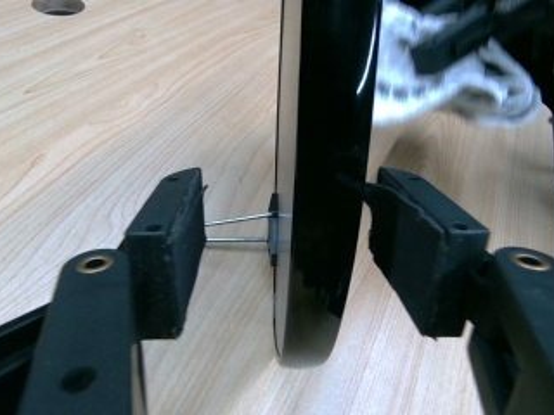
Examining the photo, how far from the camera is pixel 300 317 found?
88mm

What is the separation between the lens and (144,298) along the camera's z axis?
0.260 ft

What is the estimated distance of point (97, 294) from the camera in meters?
0.064

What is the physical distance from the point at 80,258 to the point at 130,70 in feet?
0.990

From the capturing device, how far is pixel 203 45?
38.1 centimetres

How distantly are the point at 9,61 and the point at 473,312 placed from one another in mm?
373

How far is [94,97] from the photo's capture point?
294 millimetres

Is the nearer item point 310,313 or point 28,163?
point 310,313

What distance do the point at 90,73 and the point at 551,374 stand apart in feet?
1.162

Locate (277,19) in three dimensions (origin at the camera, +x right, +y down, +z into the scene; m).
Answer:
(0.001, -0.231, 0.459)

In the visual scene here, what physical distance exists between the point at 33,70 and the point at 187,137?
146 mm

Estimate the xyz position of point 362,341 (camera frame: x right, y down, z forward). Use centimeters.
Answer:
(4.7, 7.5, 21.0)

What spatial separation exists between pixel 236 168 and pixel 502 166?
0.824 feet

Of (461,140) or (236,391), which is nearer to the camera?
(236,391)

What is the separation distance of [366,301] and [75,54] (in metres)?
0.319

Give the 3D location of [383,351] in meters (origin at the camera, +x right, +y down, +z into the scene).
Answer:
(0.059, 0.080, 0.209)

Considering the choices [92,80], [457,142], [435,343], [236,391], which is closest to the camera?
[236,391]

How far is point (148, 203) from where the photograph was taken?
8.8 cm

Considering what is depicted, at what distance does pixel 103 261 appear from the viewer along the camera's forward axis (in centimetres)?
7.3

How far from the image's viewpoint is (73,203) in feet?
0.743

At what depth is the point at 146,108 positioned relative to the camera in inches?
11.74

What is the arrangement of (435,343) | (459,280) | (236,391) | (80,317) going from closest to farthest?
(80,317) → (459,280) → (236,391) → (435,343)

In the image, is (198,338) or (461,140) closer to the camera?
(198,338)
